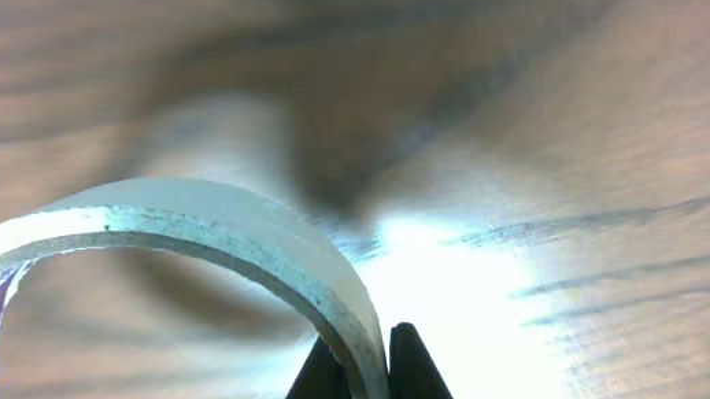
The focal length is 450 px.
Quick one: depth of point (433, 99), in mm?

Depth: 123 mm.

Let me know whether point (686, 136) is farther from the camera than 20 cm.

No

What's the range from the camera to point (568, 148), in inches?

That's 4.9 in.

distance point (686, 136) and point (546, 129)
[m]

Around 0.040 m.

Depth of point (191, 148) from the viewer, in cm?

I'd estimate 13.1 cm.

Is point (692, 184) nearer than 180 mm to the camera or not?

Yes

